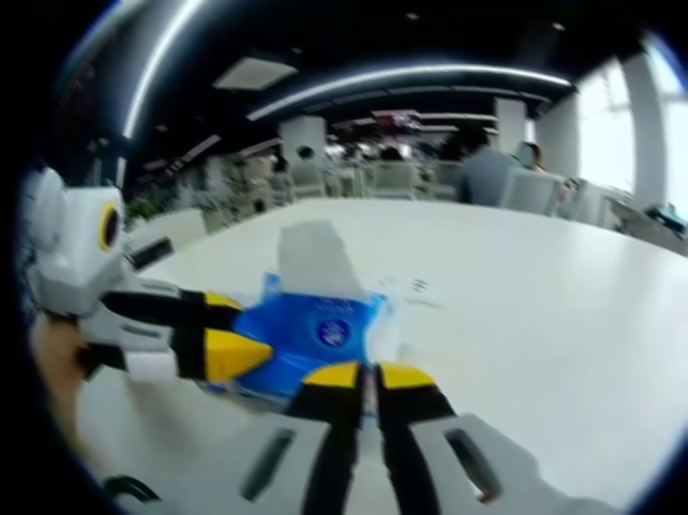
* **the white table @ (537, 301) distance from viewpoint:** 230 mm
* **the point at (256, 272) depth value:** 365 mm
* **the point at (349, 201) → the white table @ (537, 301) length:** 807 mm
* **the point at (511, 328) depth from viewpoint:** 198 mm
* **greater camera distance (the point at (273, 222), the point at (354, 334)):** the point at (273, 222)
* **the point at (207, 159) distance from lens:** 4301 mm
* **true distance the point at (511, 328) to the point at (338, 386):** 203 mm
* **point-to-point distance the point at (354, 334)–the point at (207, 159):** 6350 mm
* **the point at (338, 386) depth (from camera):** 82 mm
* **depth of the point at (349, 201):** 919 mm
